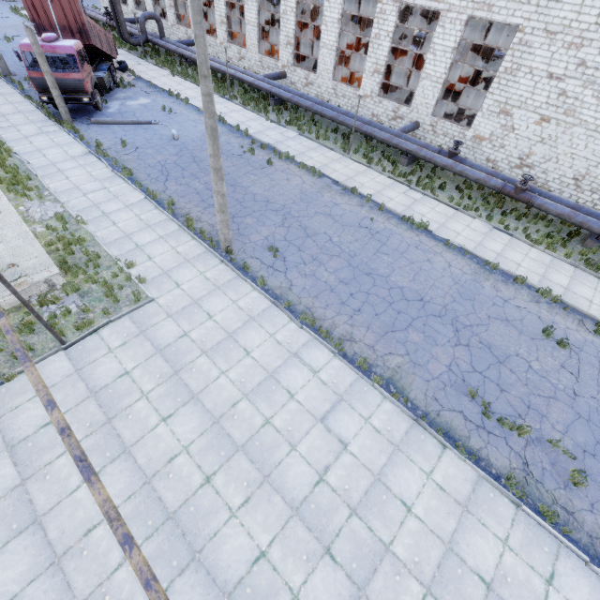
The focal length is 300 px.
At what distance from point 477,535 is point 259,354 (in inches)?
284

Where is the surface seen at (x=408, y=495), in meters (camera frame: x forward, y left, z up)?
(7.54, -2.72, -4.91)

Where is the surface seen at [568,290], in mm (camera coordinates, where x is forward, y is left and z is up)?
(13078, -11709, 429)

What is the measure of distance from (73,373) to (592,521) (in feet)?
47.2

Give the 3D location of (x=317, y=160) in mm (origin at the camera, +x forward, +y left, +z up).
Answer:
(18938, -1095, 8788)

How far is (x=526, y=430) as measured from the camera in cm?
854

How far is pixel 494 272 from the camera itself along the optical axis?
13.4 meters

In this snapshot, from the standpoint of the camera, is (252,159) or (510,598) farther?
(252,159)

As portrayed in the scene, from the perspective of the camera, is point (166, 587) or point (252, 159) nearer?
point (166, 587)

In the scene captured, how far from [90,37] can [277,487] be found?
93.0 ft

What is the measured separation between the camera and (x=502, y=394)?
9570 millimetres

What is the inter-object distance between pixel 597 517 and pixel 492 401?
3.30m

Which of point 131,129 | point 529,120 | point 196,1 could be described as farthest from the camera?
point 131,129

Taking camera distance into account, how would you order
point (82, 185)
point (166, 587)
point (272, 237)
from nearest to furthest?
point (166, 587) < point (272, 237) < point (82, 185)

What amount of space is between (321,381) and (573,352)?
936cm

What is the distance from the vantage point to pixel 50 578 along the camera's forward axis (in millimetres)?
6012

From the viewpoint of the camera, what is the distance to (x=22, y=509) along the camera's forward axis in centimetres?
671

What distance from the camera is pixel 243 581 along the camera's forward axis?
247 inches

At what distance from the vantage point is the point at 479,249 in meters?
14.4

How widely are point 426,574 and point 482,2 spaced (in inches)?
998

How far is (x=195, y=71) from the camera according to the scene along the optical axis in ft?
94.2

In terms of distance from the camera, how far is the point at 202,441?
26.0 feet

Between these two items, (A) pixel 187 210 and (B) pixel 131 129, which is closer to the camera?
(A) pixel 187 210
